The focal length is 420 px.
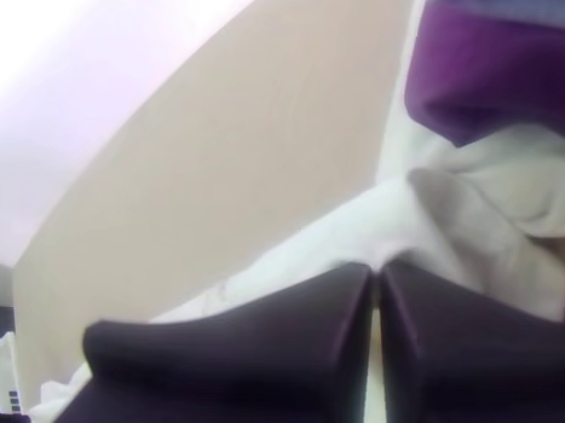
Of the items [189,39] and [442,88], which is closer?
[442,88]

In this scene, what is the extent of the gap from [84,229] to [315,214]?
0.365m

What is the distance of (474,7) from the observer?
105 millimetres

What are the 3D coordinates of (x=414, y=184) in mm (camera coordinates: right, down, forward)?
(46, -9, 140)

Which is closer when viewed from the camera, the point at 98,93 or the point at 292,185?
the point at 292,185

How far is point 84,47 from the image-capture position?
0.483 m

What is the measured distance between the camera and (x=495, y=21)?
104 millimetres

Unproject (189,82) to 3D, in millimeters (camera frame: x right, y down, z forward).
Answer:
(-94, -121, 385)

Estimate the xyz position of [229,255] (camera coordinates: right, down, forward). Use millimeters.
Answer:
(-39, 32, 299)

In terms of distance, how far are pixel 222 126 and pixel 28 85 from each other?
393mm

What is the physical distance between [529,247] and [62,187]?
81.7 cm

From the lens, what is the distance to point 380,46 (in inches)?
9.63

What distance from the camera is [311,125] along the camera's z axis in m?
0.270

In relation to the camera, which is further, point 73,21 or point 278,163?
point 73,21

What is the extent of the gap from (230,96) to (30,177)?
0.582 metres

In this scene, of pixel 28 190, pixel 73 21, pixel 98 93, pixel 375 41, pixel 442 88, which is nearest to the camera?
pixel 442 88

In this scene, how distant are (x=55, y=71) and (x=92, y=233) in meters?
0.239

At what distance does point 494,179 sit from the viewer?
132mm

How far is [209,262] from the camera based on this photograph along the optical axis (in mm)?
312

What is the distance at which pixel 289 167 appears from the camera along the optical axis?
27.5 cm

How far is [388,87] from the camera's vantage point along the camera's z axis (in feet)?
0.771

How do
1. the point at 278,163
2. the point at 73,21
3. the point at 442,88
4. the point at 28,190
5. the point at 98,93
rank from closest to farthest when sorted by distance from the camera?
1. the point at 442,88
2. the point at 278,163
3. the point at 73,21
4. the point at 98,93
5. the point at 28,190
